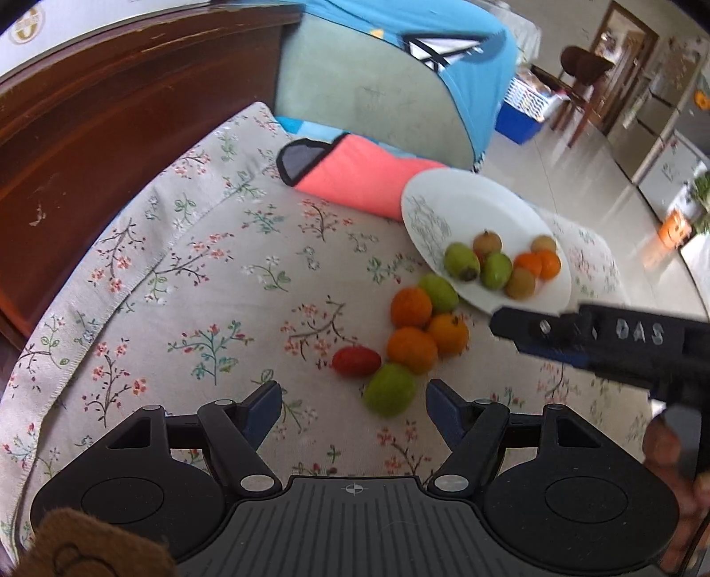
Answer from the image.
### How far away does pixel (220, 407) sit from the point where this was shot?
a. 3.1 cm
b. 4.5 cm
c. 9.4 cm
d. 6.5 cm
c

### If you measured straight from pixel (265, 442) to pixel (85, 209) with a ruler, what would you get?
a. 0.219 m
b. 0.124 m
a

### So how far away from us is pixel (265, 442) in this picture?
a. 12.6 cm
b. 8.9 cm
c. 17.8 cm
c

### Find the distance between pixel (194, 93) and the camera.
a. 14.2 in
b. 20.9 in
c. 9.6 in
c

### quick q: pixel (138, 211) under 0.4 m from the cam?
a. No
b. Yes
b

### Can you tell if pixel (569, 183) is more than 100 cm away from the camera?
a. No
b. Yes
b

